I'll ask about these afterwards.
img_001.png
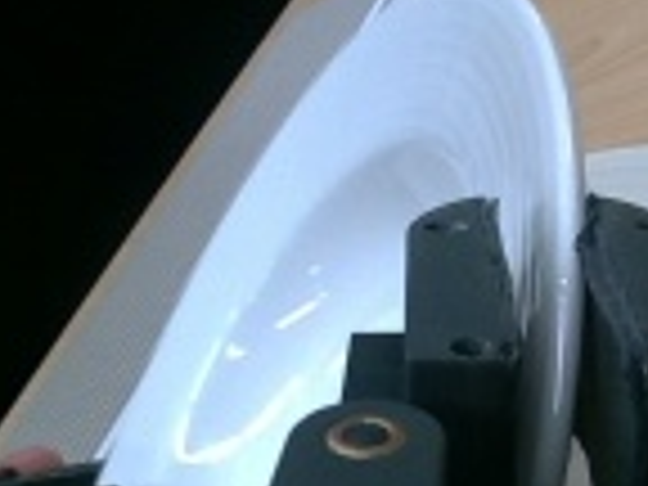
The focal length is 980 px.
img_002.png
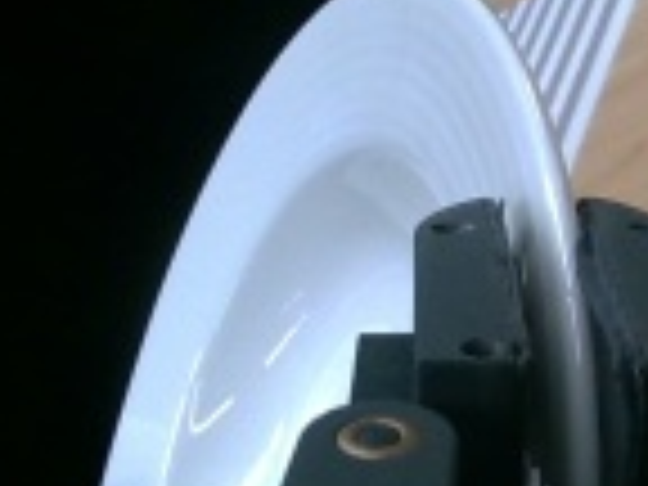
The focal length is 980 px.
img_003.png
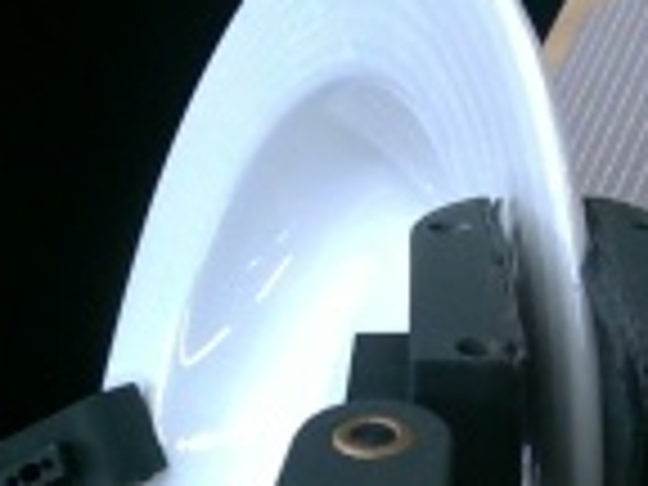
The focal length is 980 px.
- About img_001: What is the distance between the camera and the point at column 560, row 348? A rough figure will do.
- ~88 mm
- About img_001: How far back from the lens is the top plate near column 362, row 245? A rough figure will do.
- ~216 mm
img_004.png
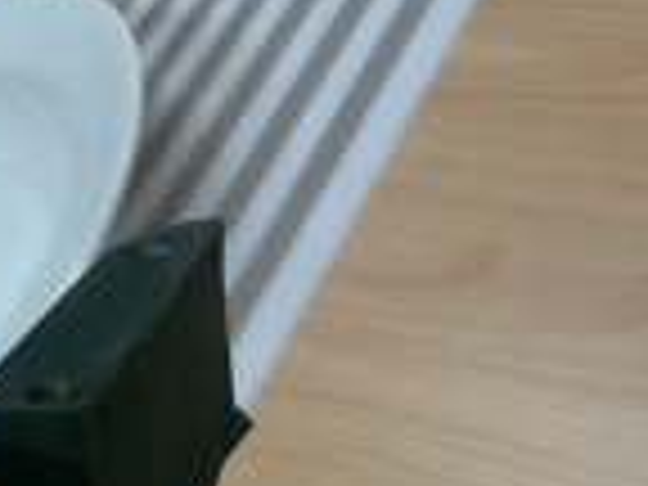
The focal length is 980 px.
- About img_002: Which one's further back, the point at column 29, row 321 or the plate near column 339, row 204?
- the point at column 29, row 321
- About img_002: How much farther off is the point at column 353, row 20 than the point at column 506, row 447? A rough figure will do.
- ~114 mm
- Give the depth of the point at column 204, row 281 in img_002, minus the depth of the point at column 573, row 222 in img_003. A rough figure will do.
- 158 mm
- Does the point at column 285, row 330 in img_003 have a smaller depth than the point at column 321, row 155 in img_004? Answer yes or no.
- yes
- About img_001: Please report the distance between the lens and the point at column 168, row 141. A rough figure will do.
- ~1450 mm
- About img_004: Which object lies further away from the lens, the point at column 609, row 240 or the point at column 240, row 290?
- the point at column 240, row 290
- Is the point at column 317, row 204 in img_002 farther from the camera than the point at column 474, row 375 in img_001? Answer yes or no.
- yes
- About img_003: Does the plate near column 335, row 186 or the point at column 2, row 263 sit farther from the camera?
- the point at column 2, row 263
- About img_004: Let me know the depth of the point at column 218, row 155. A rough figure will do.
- ~291 mm
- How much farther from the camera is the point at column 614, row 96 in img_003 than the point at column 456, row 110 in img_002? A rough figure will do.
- 289 mm
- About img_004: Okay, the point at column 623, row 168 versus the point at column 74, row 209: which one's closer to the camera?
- the point at column 623, row 168
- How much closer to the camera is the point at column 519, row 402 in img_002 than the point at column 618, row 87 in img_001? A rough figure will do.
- 237 mm
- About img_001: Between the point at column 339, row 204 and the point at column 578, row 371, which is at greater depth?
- the point at column 339, row 204
